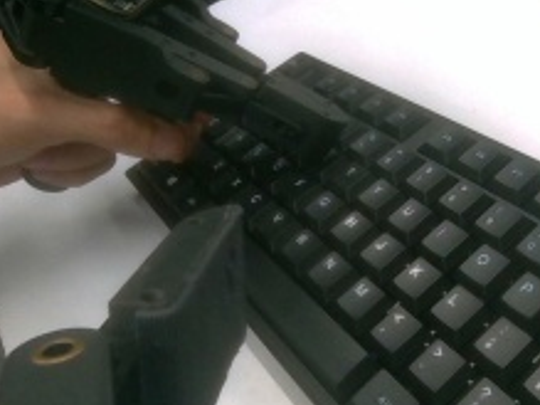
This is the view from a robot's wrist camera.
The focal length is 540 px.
- nearer the camera? point column 432, row 127 or point column 484, row 208
- Point column 484, row 208 is in front.
- Which is nearer to us in this shot, point column 131, row 134 or point column 427, row 339?
- Should be point column 427, row 339.
- depth check: point column 356, row 191 vs point column 326, row 67, which is farther
- Farther: point column 326, row 67
- At what distance from the camera does point column 464, row 171 appear?
- 21.3 cm.
